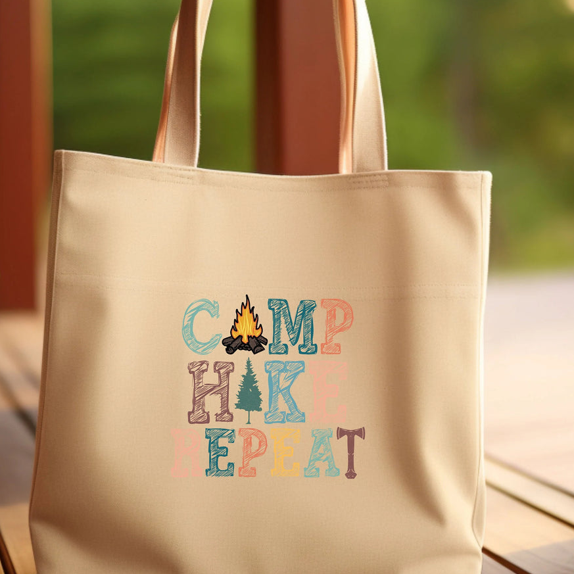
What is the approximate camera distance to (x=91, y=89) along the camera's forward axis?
11.8 m

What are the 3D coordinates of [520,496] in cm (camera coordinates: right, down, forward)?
(34, 31, 140)

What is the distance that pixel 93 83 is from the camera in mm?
11803

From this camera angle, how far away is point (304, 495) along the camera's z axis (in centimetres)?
99

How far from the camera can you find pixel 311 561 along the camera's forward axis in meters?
0.99

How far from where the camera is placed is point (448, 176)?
0.99m

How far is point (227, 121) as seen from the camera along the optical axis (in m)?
13.0

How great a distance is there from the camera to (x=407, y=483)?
1.01 metres

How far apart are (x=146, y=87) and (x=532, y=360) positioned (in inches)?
396

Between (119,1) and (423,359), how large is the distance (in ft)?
38.0

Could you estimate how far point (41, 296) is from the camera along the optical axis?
357cm

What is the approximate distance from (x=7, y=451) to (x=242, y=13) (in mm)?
12101

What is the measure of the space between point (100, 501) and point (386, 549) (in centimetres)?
30

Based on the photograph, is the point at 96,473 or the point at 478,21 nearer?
the point at 96,473

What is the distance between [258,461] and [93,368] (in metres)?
0.20

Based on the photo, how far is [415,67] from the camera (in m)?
13.2

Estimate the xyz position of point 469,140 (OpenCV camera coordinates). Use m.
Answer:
(2.50, -2.01, 12.75)

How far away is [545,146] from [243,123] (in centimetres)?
428

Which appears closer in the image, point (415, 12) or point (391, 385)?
point (391, 385)

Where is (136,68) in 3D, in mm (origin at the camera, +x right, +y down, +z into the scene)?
(-1941, -2812, 11955)

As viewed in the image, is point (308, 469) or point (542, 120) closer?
point (308, 469)
